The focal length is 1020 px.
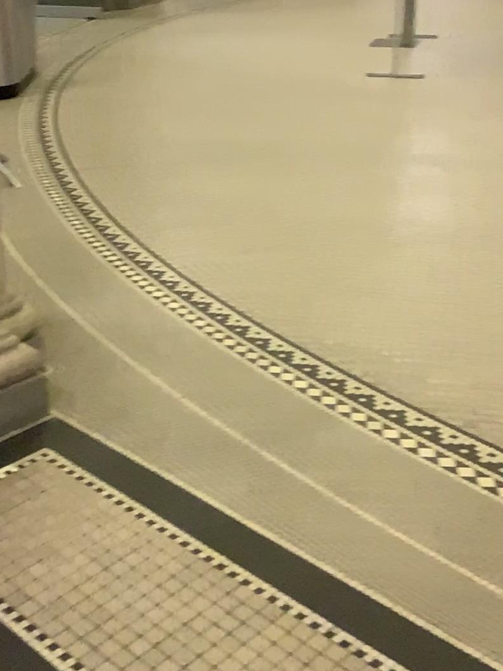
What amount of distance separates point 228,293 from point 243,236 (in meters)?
0.62

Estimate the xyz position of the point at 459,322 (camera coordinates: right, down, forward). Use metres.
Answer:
(0.73, -0.05, 3.61)

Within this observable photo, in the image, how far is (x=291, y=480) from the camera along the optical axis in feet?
8.99

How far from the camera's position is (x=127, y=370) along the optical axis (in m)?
3.30

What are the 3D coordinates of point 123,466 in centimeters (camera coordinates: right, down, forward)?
(-35, 35, 279)

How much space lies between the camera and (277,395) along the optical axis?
10.4 ft

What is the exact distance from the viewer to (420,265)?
409 cm

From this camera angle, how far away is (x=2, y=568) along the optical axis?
239 centimetres

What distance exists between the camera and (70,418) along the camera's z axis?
9.91 feet

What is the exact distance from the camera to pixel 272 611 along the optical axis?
2.29m

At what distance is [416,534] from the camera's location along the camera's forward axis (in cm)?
254

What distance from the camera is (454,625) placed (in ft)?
7.36

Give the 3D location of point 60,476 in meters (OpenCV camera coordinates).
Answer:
(-0.51, 0.37, 2.75)
